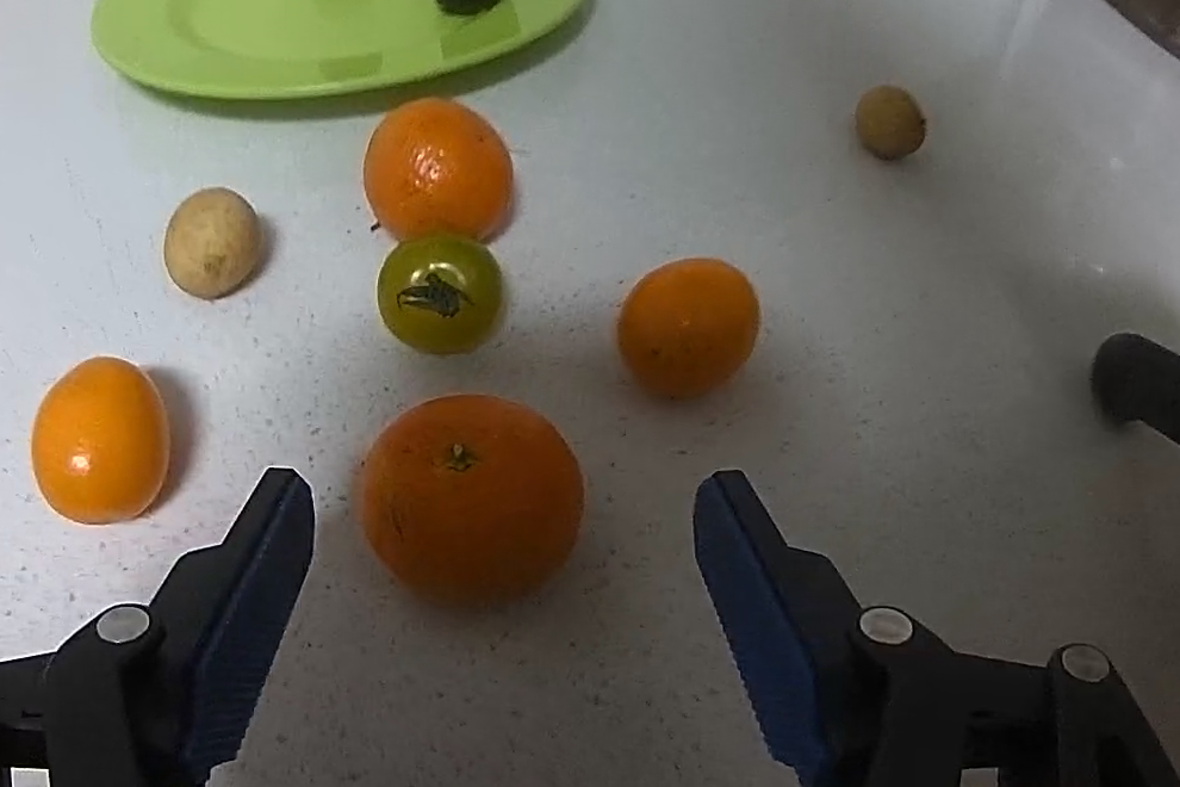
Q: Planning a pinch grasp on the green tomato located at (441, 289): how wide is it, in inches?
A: Approximately 1.1 inches
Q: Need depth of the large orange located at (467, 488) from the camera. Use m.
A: Approximately 0.119 meters
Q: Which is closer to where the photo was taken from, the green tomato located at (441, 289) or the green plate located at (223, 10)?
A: The green tomato
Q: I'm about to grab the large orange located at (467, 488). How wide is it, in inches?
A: Approximately 1.6 inches
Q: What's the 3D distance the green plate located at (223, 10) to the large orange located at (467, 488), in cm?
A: Approximately 25.3 centimeters
